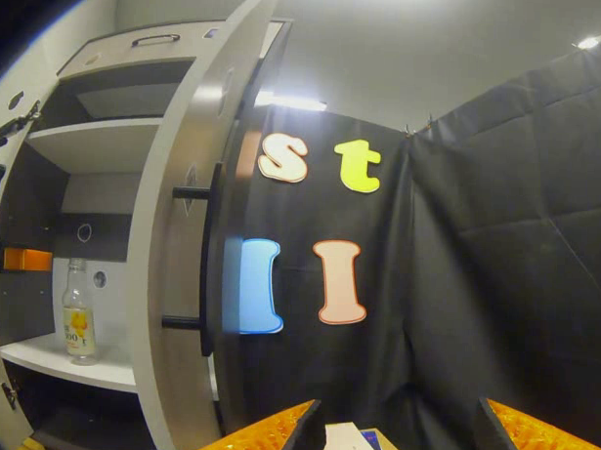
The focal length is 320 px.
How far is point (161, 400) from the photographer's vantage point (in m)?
0.155

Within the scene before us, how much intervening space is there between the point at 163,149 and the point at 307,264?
861 mm

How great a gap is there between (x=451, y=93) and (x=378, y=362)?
2229 mm

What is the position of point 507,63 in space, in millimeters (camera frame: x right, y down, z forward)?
(1317, -1430, 1612)

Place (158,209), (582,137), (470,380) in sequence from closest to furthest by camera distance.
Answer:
(158,209), (582,137), (470,380)

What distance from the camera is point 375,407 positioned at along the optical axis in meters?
0.912

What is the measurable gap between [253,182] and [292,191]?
0.477 feet

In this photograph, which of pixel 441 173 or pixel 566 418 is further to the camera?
pixel 441 173

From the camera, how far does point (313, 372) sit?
887 millimetres

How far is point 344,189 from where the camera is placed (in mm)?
1181

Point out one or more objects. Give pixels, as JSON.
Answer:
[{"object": "bottle", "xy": [78, 312]}]

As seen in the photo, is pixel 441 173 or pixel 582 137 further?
pixel 441 173

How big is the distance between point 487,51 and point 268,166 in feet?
6.028

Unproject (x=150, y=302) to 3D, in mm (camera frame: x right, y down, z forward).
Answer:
(-96, 47, 171)

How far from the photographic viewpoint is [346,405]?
88.5 cm

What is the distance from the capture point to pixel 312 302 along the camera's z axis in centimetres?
97.0

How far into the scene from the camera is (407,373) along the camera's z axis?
0.935 metres

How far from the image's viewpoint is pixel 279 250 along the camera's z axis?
100.4 cm
